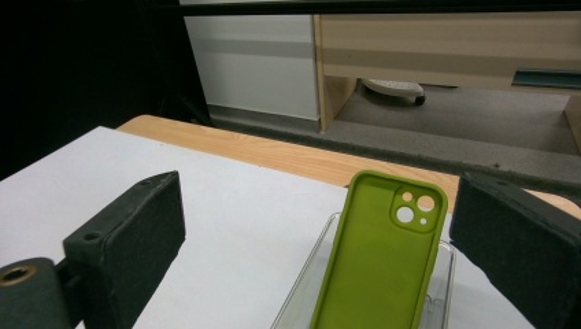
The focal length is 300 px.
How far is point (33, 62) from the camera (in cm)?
108.4
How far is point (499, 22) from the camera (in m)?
1.036
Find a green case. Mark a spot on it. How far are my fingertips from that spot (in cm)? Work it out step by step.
Where the fingertips would meet: pixel (313, 181), depth ≈ 11.2 cm
Green case: pixel (380, 266), depth ≈ 23.6 cm
Ahead = object depth - fingertip depth = 23.6 - 11.2 = 12.4 cm
Right of the fingertips ≈ 6.3 cm
Down from the fingertips ≈ 7.5 cm
Total distance = sqrt(ahead^2 + right^2 + down^2) = sqrt(12.4^2 + 6.3^2 + 7.5^2) = 15.8 cm
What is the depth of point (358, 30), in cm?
127.5
